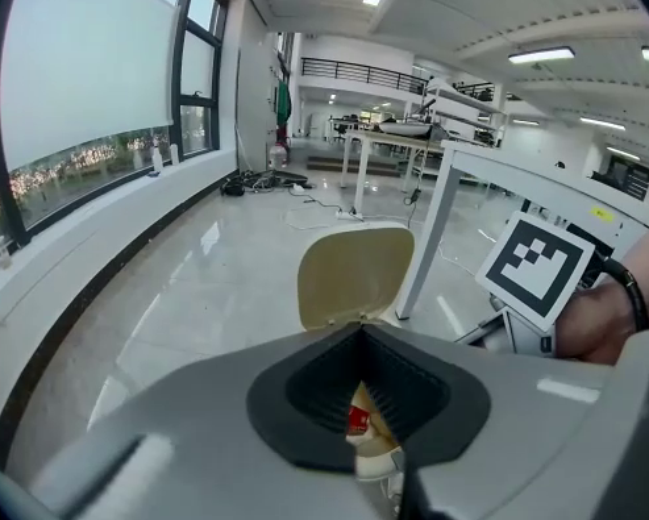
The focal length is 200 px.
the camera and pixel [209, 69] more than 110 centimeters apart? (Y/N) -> Y
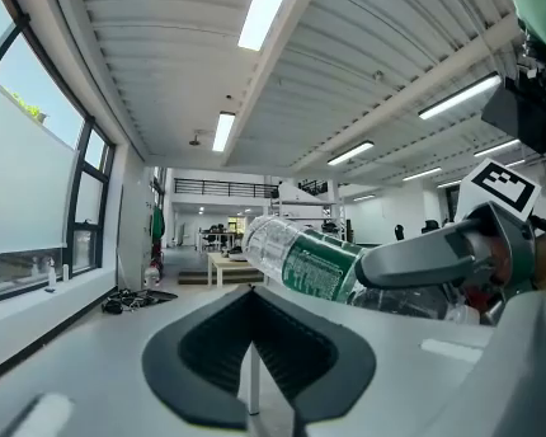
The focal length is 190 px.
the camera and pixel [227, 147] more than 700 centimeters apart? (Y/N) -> N
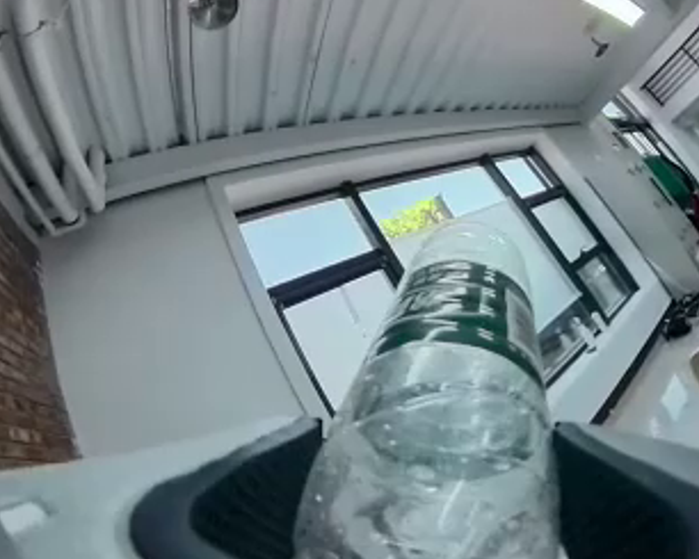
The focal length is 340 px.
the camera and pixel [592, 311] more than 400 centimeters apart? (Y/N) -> N
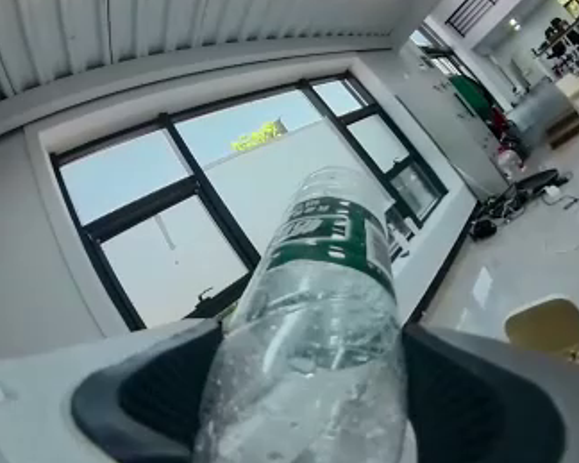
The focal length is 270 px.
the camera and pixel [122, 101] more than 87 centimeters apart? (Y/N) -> Y
